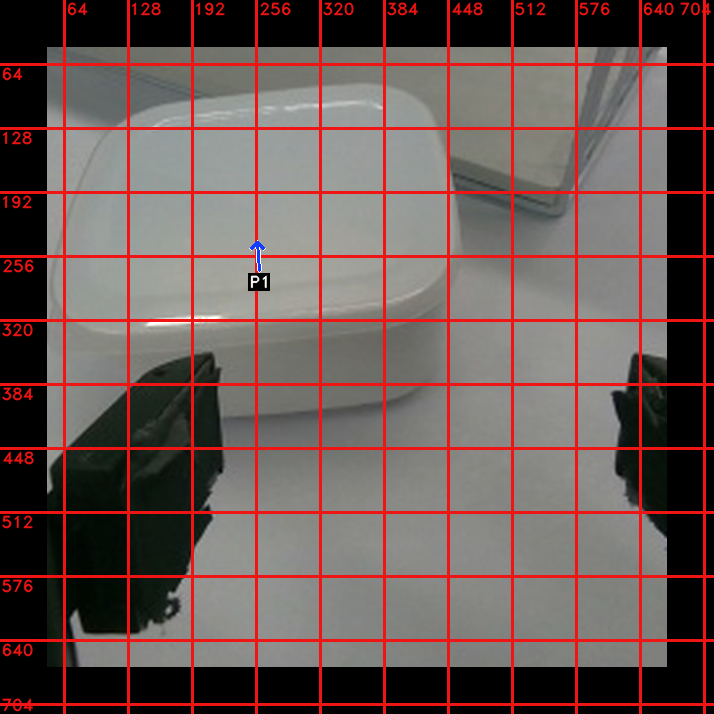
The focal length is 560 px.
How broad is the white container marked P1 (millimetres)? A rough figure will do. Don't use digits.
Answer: One hundred twenty-four millimetres
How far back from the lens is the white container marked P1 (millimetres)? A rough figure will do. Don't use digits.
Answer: One hundred seventy-two millimetres
